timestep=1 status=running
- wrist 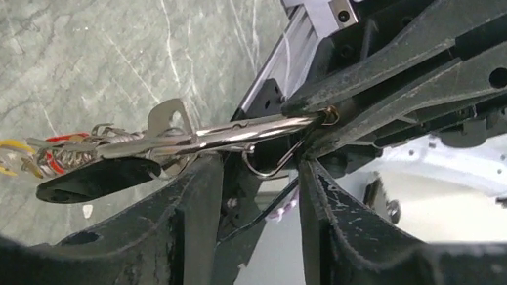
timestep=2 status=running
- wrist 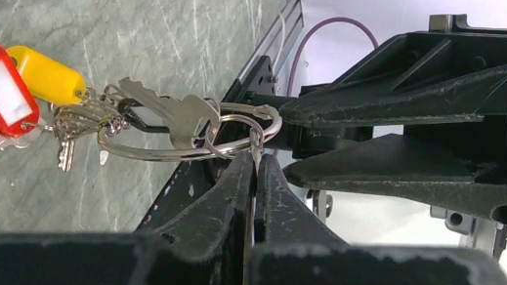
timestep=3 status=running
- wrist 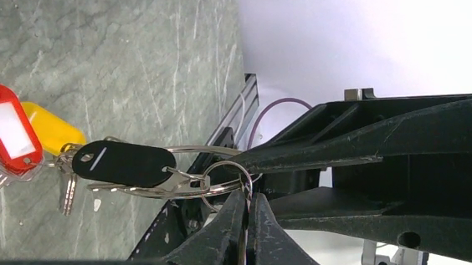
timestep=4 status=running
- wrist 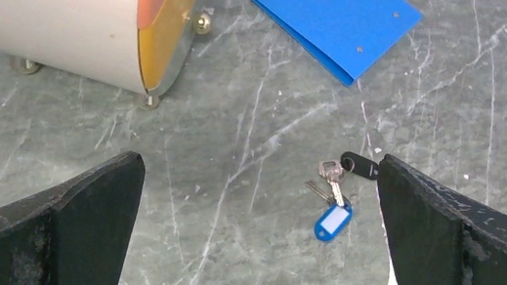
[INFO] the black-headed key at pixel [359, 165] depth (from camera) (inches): 18.1
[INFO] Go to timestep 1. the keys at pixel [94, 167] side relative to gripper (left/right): left
